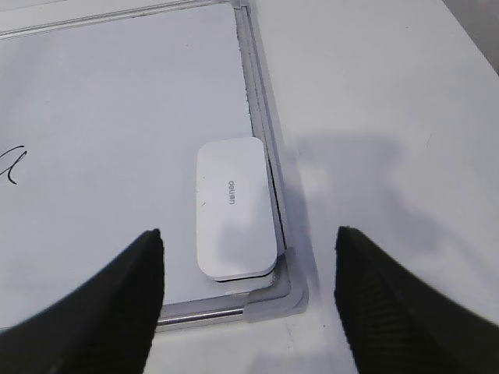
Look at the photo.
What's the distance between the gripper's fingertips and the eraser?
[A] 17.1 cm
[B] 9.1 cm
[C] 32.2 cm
A
